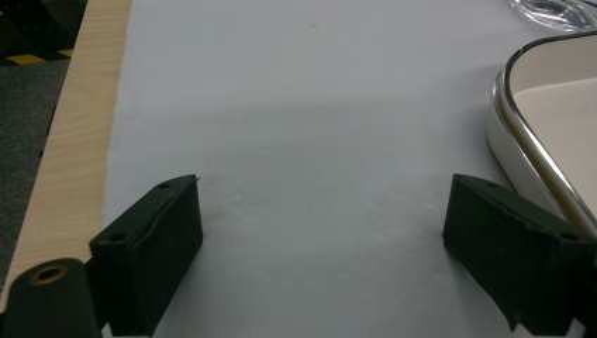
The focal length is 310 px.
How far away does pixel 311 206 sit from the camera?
0.353ft

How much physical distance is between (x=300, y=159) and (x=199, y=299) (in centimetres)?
5.8

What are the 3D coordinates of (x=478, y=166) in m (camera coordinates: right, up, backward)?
(0.068, 0.001, -0.114)

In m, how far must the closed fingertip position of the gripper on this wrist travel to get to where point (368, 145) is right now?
0.024

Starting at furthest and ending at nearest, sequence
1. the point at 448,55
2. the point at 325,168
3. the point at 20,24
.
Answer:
the point at 20,24 → the point at 448,55 → the point at 325,168

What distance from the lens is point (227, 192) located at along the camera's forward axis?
0.362 ft

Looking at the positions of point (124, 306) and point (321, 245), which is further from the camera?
point (321, 245)

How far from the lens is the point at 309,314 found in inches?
3.58

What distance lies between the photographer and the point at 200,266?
9.7 centimetres

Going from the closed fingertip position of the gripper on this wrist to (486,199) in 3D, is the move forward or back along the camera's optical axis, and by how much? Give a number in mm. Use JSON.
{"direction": "back", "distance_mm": 40}

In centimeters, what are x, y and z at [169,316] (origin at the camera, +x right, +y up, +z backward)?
(-3.8, -4.4, -9.0)

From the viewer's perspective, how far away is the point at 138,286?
0.061 metres

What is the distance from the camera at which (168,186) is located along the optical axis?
82mm

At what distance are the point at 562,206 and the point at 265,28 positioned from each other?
0.139 metres

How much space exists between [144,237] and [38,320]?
0.020 m

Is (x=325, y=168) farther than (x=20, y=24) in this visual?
No

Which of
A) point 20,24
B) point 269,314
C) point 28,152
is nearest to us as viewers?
point 269,314

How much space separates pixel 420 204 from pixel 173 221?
0.264 ft

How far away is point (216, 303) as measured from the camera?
0.092m

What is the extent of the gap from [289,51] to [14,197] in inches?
40.44

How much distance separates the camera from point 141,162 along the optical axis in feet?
0.382

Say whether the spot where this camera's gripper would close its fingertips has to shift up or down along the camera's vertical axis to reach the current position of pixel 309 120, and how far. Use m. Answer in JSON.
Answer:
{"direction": "up", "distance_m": 0.026}

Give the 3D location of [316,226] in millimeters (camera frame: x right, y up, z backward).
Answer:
(6, -20, -104)

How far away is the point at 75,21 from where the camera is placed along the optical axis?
3.551ft

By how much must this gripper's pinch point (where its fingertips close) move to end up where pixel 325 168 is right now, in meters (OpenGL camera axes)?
(0.000, 0.007, -0.003)

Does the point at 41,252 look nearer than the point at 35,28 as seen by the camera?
Yes

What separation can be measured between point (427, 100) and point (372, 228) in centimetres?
6.4
